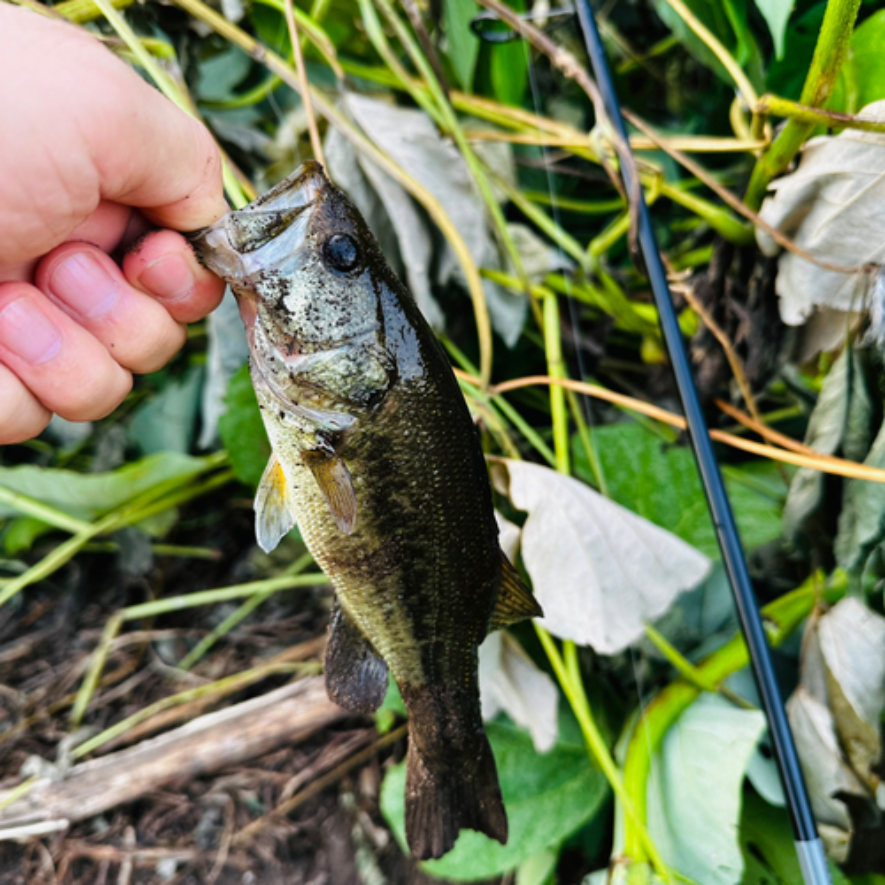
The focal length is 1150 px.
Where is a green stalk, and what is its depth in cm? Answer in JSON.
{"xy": [687, 694], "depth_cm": 36.4}
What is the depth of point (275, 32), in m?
0.407
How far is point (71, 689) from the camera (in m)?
0.425
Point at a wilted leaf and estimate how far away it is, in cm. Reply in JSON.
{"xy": [446, 190], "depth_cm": 38.3}
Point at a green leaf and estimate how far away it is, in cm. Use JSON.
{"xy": [526, 804], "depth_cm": 36.5}
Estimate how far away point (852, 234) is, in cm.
32.3
